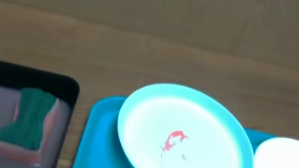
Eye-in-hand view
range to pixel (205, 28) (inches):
24.9
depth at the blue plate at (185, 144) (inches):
14.8
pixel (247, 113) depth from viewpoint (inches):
19.4
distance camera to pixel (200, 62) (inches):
23.4
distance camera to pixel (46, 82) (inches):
14.5
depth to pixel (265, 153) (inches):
16.1
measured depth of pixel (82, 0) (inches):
22.8
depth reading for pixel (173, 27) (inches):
24.6
